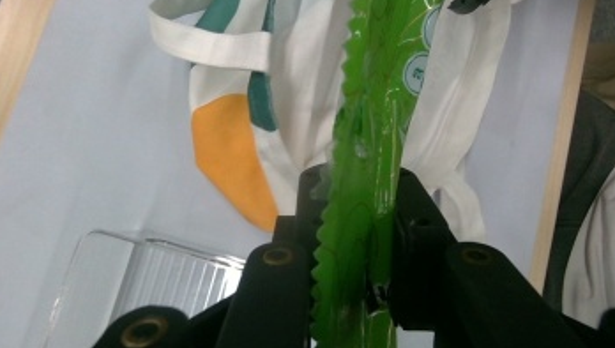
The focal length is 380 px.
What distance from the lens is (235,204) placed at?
31.3 centimetres

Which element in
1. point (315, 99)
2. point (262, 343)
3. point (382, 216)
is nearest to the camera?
point (262, 343)

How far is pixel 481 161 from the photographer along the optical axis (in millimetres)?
351

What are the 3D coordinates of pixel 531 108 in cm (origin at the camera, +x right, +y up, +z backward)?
(21.4, 6.3, -35.9)

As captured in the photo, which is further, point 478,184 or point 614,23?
point 614,23

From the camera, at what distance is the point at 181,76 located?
0.366 meters

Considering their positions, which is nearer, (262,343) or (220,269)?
(262,343)

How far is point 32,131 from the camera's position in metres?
0.360

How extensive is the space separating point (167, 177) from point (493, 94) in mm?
316

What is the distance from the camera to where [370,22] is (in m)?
0.080

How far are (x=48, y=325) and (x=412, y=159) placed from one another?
0.350 m

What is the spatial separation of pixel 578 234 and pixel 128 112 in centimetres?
50.7

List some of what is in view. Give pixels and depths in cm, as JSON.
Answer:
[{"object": "tote", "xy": [234, 136], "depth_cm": 30.9}]

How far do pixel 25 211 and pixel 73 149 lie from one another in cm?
6.8

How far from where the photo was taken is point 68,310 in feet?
1.105

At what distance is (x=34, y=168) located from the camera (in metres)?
0.355

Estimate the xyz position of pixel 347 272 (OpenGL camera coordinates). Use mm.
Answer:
(8, -21, -80)

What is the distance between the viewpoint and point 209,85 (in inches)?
12.36
